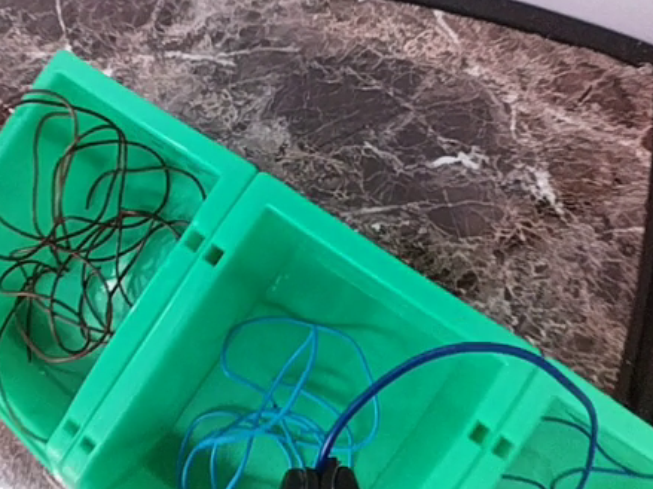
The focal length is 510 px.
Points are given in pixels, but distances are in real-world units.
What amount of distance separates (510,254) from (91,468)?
215mm

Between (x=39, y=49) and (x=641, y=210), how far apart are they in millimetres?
395

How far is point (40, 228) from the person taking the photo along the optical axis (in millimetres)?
230

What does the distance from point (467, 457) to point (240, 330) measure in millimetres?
131

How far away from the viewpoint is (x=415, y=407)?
234 mm

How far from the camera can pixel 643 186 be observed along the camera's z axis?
245 mm

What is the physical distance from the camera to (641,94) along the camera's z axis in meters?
0.254

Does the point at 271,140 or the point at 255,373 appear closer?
the point at 255,373

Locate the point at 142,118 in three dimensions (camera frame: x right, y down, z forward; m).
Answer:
(-0.074, -0.051, 0.192)

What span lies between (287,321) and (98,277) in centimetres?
10.8

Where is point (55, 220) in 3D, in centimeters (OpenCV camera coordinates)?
(-12.6, -1.1, 21.5)

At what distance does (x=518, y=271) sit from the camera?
245 millimetres

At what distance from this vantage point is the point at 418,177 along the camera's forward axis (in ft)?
0.847

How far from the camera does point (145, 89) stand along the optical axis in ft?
0.927

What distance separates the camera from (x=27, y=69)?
29.7cm

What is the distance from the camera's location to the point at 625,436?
15.3 cm

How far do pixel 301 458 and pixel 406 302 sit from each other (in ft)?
0.361

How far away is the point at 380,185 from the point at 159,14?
7.13 inches

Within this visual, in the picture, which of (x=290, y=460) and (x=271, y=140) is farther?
(x=271, y=140)

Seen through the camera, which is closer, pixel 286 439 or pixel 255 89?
pixel 286 439

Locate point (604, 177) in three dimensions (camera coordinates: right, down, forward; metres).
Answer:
(0.152, -0.036, 0.249)
